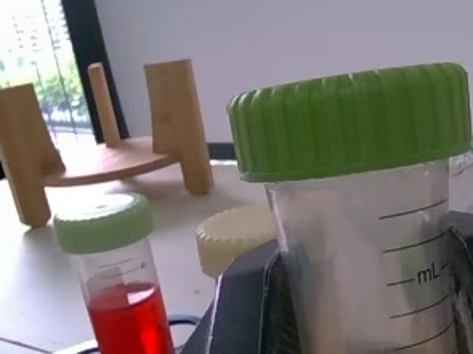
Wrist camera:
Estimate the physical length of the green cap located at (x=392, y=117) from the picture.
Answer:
about 1.3 inches
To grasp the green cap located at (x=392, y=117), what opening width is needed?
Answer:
about 0.5 inches
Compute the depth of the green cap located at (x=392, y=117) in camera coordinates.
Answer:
about 3.1 inches
